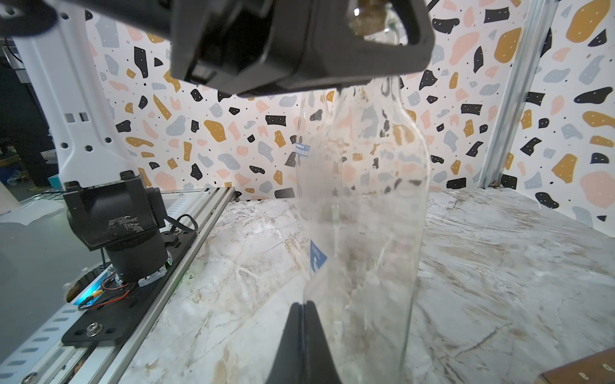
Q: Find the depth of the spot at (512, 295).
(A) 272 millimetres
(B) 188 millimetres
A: (A)
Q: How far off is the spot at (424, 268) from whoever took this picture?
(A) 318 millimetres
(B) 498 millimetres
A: (A)
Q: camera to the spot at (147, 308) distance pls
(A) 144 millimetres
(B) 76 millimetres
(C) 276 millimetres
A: (C)
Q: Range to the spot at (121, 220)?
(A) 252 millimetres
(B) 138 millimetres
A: (A)
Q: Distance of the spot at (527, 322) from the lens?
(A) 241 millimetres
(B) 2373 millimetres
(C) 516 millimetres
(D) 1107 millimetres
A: (A)
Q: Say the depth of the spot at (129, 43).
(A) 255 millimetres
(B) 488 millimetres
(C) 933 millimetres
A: (B)
